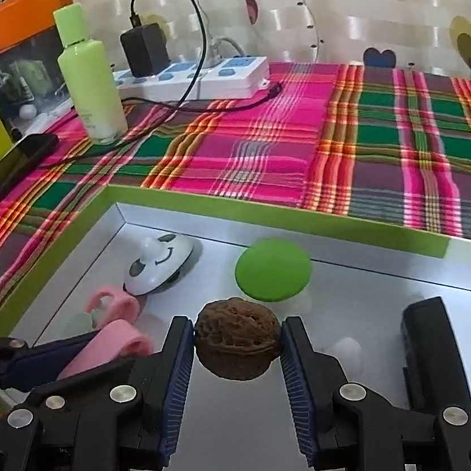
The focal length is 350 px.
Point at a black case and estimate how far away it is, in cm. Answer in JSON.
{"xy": [432, 358], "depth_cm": 10.8}
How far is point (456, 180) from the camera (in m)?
0.207
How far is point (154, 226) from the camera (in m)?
0.221
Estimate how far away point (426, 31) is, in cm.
34.2
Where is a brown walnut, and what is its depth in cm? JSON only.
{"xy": [237, 346], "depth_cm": 10.7}
